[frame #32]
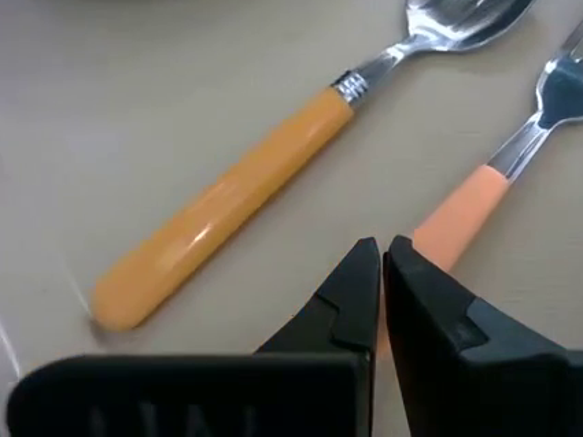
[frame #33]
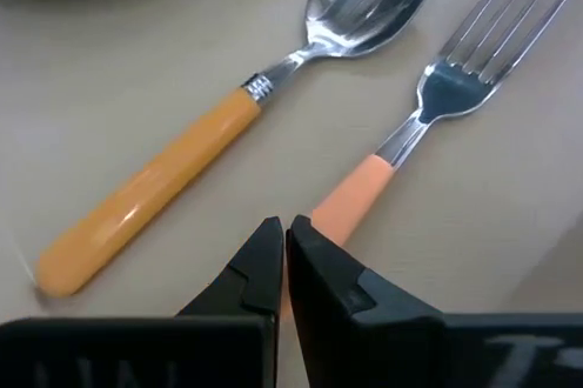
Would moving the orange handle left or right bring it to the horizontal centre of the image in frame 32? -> Right
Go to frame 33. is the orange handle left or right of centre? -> Left
